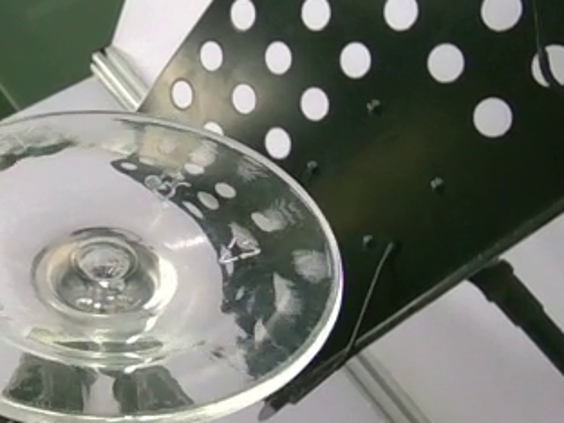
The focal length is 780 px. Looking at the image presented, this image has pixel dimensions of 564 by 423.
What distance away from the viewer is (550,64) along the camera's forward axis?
462 mm

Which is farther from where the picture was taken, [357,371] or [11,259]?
[357,371]

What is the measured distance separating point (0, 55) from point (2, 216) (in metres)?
1.74

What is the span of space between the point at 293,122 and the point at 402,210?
0.330 ft

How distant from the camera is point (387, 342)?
956 millimetres

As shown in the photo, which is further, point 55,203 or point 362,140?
point 362,140

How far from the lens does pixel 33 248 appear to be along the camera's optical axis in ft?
0.38

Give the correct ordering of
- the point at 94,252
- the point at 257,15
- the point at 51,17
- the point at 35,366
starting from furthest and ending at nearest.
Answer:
the point at 51,17
the point at 257,15
the point at 94,252
the point at 35,366

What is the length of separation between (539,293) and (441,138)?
0.33 meters

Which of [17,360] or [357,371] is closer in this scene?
[17,360]

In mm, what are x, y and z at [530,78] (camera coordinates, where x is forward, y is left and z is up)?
(470, -134, 73)

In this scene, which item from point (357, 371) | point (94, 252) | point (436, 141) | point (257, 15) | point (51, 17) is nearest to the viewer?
point (94, 252)

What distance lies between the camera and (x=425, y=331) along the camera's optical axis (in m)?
0.91

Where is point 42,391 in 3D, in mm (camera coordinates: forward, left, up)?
(92, 29, -22)

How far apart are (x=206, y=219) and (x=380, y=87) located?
41.6 cm

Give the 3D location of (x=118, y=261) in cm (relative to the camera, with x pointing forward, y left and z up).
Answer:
(11.7, 2.5, -0.8)

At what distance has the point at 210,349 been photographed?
0.11m

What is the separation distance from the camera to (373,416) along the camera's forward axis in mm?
973

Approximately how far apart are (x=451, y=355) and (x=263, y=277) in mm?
811

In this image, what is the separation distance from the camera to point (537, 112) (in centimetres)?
47.0

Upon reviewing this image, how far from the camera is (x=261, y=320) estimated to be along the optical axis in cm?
11.0

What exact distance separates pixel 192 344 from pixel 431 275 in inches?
17.03

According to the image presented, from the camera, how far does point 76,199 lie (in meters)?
0.12
